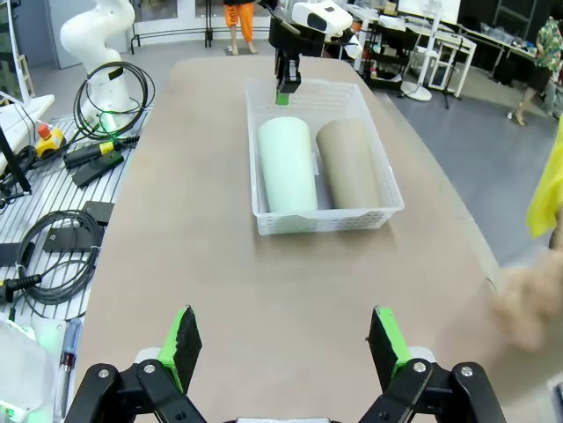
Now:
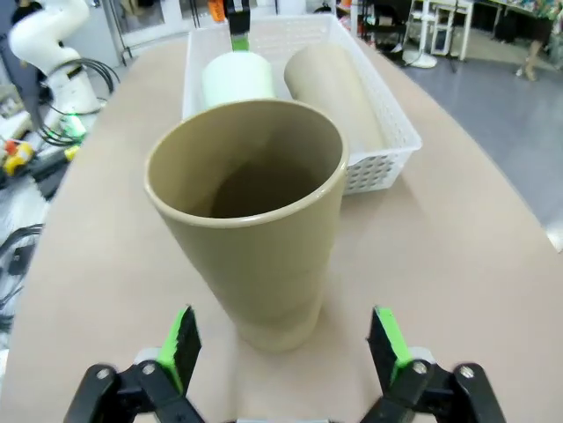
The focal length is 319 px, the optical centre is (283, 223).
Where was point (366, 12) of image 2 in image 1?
[373, 40]
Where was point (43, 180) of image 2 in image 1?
[74, 167]
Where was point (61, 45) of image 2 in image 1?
[105, 46]
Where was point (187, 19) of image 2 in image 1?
[200, 18]
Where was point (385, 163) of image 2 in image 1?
[378, 214]
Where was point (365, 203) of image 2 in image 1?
[360, 237]
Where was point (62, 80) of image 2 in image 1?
[102, 79]
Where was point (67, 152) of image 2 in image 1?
[101, 146]
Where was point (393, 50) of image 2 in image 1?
[393, 79]
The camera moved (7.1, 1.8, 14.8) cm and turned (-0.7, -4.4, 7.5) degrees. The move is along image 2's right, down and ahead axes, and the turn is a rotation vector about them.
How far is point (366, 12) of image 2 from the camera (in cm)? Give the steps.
Match in image 1: (373, 40)
Lens distortion: too large to triangulate
Estimated depth ~ 236.4 cm
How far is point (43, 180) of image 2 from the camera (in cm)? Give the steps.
Match in image 1: (74, 167)
Lens distortion: too large to triangulate
Estimated depth ~ 64.5 cm
